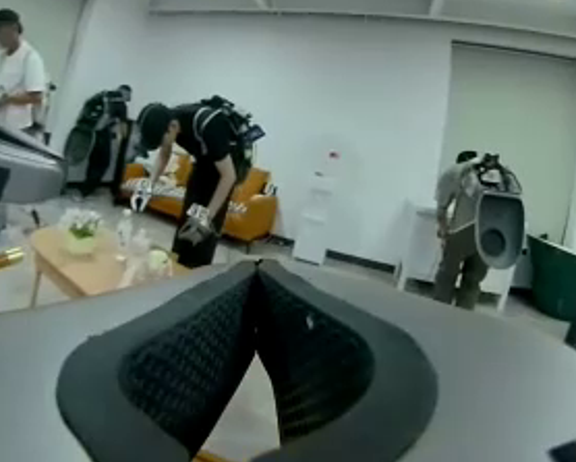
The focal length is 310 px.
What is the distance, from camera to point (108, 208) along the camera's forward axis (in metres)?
3.245

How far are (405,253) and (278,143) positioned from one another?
1693mm

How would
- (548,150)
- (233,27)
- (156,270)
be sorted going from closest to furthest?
(156,270), (548,150), (233,27)

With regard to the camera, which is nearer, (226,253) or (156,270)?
(156,270)

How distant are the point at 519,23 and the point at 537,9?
0.272m

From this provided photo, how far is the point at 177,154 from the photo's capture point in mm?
3652

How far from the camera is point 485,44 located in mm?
2587

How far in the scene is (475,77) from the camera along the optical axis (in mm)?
2739

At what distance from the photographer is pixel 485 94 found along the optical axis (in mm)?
2751

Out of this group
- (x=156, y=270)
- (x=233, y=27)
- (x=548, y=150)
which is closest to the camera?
(x=156, y=270)

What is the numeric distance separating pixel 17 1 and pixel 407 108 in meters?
4.361

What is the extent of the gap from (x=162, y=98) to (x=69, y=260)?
3183mm

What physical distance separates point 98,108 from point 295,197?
2520 mm

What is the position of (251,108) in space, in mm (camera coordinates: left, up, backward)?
(404, 1363, -3354)

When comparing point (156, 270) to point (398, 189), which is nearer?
point (156, 270)

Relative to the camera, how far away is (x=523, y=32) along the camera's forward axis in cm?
243.1

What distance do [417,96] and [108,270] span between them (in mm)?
3020

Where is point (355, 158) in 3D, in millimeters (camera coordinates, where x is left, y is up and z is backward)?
(-698, 712, -3154)

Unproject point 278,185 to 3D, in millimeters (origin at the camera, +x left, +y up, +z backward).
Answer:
(97, 486, -3431)

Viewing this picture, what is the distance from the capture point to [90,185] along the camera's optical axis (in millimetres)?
3401

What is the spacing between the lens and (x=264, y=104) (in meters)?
3.307

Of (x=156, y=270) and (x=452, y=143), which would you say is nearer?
(x=156, y=270)

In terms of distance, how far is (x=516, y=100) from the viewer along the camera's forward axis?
2.685 metres
